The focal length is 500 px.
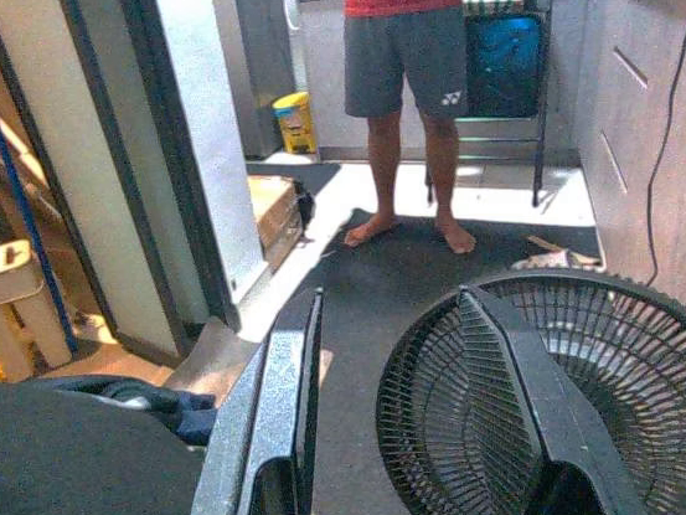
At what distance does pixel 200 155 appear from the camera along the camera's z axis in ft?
3.481

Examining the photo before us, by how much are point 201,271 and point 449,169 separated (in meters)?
0.729

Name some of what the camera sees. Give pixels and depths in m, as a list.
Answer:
- dark cloth [55,465]: 0.204 m

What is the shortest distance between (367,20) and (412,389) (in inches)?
40.33

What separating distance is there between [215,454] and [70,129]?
1.043m

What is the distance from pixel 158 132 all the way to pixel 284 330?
1007 millimetres

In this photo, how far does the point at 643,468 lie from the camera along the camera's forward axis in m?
0.434

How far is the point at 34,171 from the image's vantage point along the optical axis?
4.047 ft

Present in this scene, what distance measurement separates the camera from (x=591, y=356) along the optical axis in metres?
0.442

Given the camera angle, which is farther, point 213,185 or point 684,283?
point 213,185

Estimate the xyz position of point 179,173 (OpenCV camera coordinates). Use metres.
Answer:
(-0.338, -0.175, 1.030)

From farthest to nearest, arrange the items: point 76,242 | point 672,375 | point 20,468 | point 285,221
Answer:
1. point 285,221
2. point 76,242
3. point 672,375
4. point 20,468

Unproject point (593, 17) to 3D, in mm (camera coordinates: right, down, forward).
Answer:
(753, -720, 1477)

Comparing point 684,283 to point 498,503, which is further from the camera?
point 684,283

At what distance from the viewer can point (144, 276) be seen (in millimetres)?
1044

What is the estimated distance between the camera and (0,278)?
3.739 feet

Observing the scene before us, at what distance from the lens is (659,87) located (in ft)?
2.877

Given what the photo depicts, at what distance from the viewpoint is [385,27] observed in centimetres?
122.2
